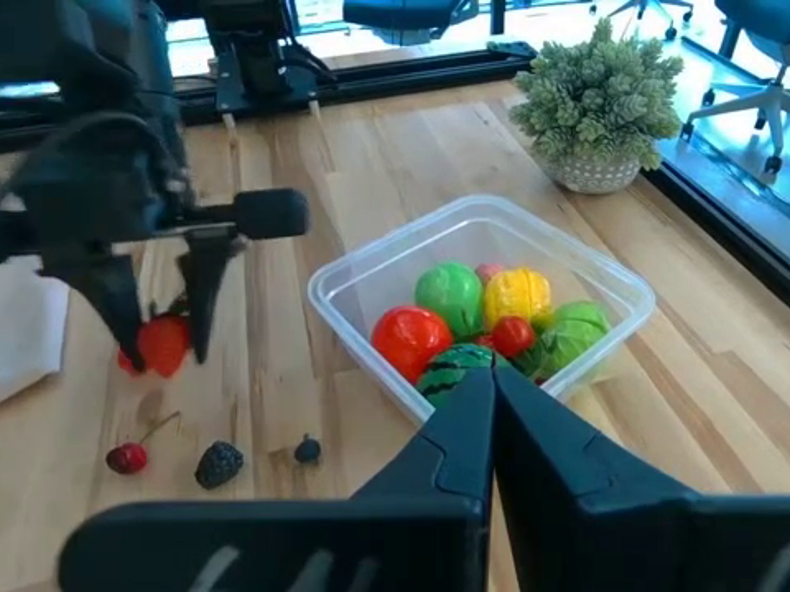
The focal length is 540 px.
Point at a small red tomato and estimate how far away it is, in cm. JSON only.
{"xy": [511, 334], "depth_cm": 34.2}
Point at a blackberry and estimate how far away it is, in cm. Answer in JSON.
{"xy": [223, 457], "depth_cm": 31.7}
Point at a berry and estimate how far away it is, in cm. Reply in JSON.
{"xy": [127, 457], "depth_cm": 31.6}
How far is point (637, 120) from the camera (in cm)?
45.8
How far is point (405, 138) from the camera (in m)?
0.632
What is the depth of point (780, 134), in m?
2.484
